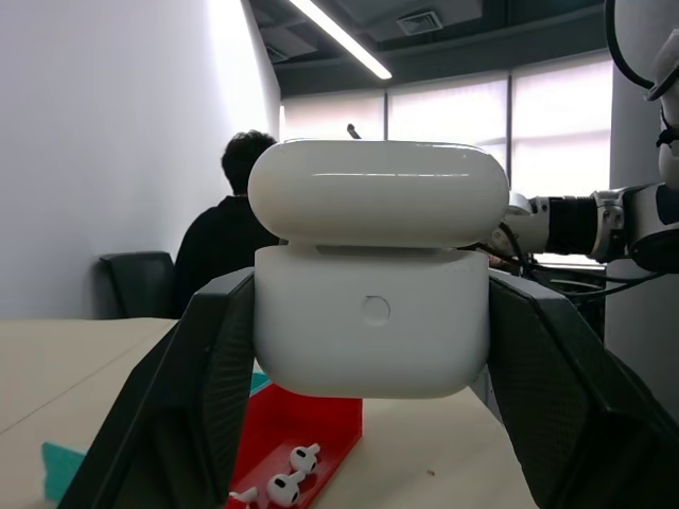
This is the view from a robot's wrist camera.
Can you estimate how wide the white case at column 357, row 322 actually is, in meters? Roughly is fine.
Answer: Around 0.03 m across.
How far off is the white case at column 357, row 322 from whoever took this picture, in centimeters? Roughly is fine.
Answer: 8 cm.
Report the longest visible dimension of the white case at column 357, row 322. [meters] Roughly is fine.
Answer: Looks like 0.05 m.
